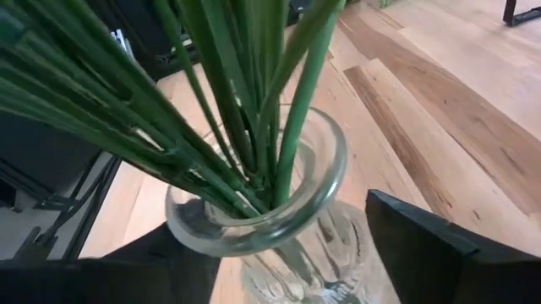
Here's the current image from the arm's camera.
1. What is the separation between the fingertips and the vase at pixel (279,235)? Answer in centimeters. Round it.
about 3 cm
